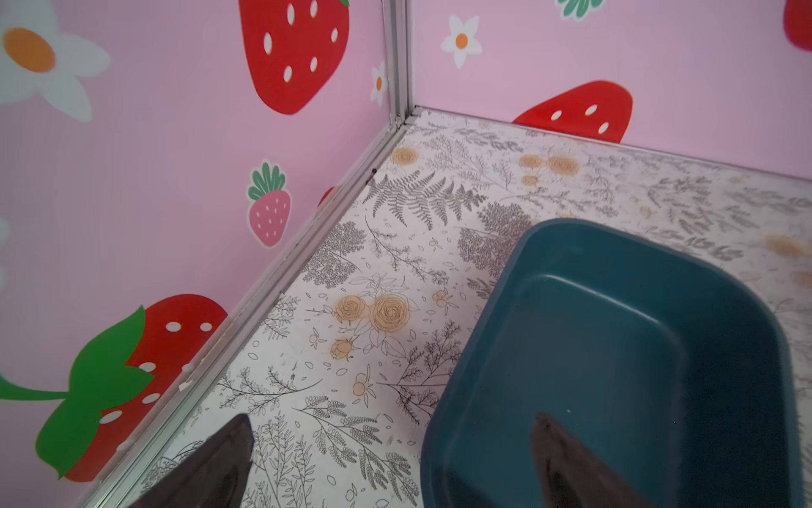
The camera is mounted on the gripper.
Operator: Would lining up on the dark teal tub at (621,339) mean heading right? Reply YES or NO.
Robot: YES
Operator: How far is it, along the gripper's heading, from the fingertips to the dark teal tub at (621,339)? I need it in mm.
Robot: 128 millimetres
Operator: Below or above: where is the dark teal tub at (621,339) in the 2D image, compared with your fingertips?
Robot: above
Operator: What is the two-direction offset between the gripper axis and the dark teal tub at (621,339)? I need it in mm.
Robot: right: 198 millimetres, down: 74 millimetres
